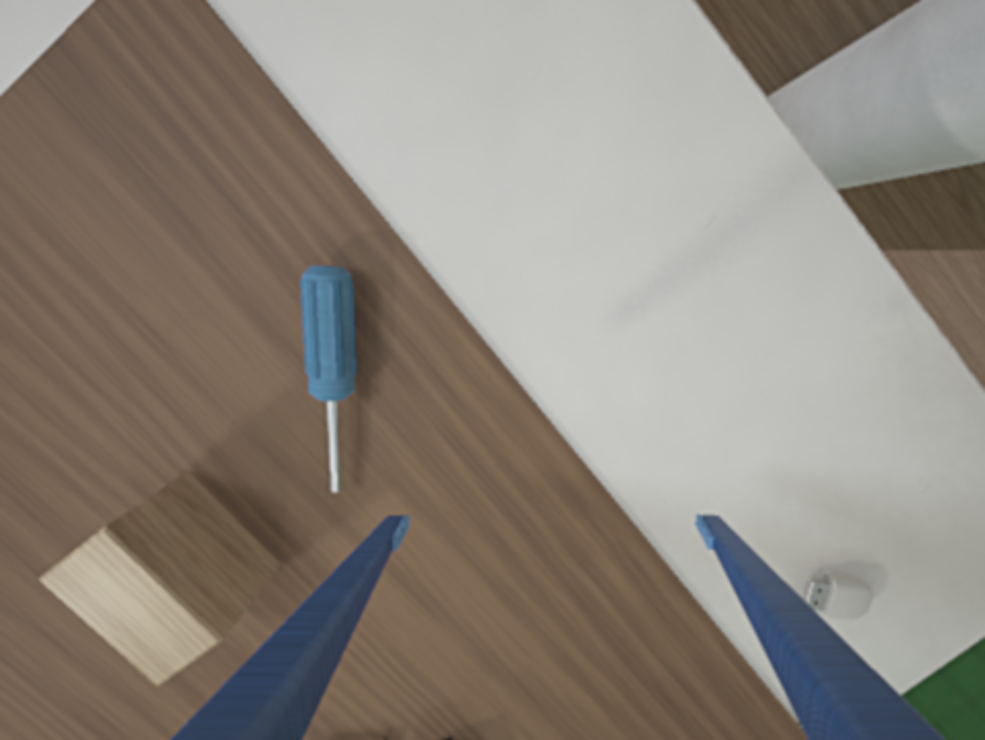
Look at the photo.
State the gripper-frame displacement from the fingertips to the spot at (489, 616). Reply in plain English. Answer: Getting the fingertips onto the spot at (489, 616) requires moving 3cm to the left, 8cm down and 6cm forward.
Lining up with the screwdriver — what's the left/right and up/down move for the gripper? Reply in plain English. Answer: The end effector points straight at the screwdriver after shifting 8cm to the left and 5cm up.
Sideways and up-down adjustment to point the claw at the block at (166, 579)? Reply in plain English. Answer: Before approaching the block at (166, 579), the arm must first move 14cm to the left and 3cm down.
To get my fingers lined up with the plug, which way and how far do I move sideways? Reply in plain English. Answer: Relative to the jaws, the side-to-side position of the plug is 13cm to the right.
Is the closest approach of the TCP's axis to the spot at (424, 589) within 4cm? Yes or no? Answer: No
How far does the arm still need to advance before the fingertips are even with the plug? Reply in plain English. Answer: Along where the gripper points, the separation between its tips and the plug is 6cm.
